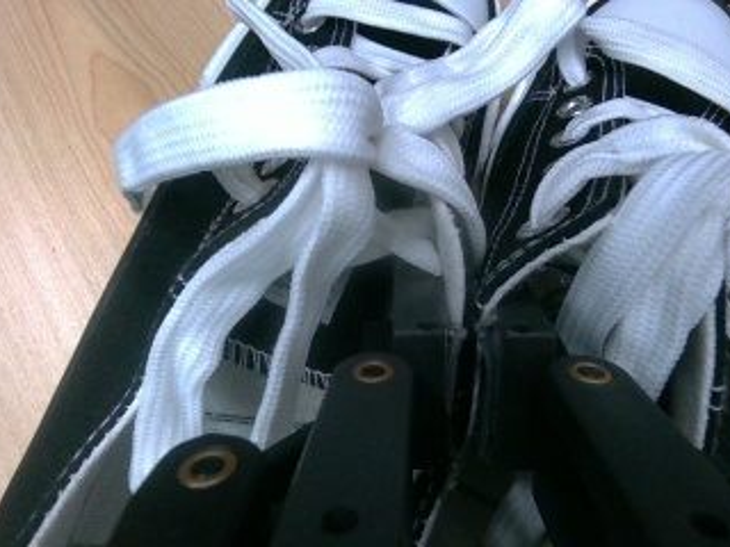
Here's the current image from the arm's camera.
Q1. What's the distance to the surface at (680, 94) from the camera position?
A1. 10.3 cm

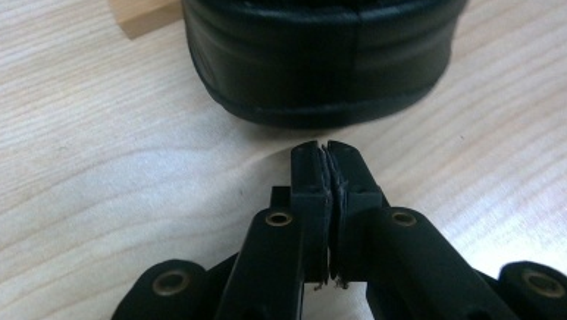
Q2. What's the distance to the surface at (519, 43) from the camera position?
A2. 12.6 cm

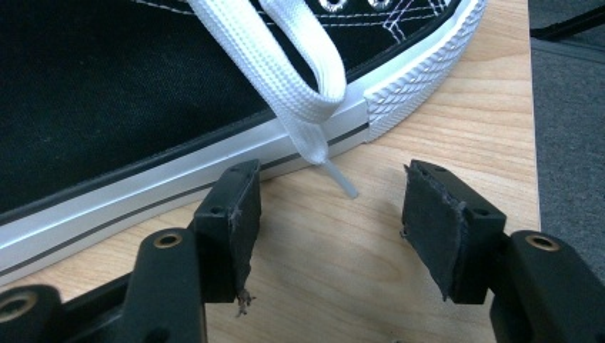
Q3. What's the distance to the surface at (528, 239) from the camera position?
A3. 6.4 cm

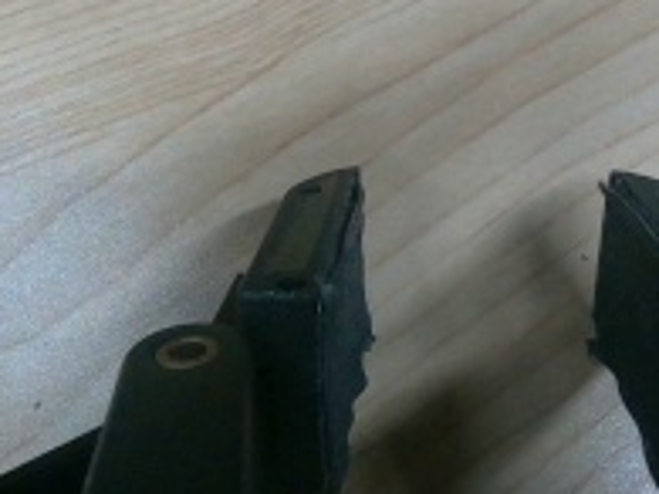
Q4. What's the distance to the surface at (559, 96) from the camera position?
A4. 11.9 cm

